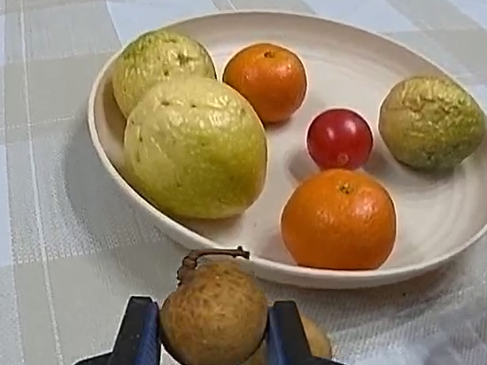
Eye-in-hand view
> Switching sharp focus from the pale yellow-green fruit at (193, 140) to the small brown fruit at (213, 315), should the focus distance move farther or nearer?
nearer
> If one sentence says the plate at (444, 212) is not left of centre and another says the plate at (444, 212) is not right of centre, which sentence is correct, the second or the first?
the first
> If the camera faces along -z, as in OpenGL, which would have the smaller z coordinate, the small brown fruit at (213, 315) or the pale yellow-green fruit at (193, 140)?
the pale yellow-green fruit
